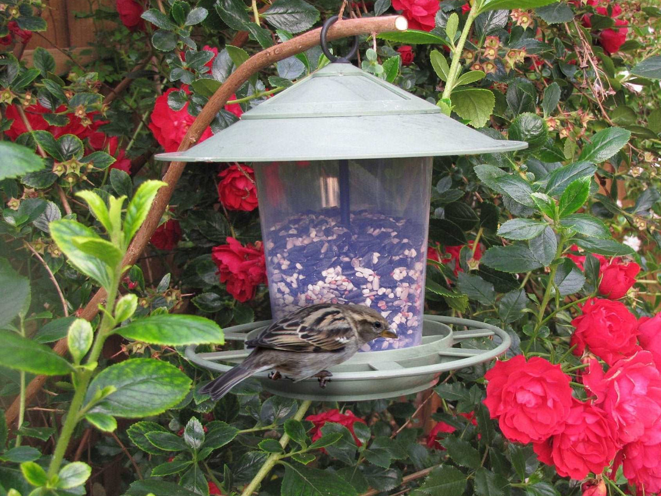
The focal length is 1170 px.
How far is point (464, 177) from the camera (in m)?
1.062
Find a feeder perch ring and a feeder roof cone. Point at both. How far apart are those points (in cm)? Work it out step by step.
Feeder perch ring: at (372, 365), depth ≈ 84.3 cm
Feeder roof cone: at (341, 124), depth ≈ 77.0 cm
Gap in the image plane ≈ 16.6 cm
Depth gap = 84.3 - 77.0 = 7.3 cm
Straight-line distance = √(gap in the image plane² + depth gap²) = √(16.6² + 7.3²) = 18.1 cm
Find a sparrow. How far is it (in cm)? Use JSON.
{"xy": [306, 344], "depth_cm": 80.2}
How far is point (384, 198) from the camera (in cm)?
88.4
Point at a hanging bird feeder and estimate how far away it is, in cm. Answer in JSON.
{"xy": [351, 221], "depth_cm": 87.8}
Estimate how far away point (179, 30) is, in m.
0.957
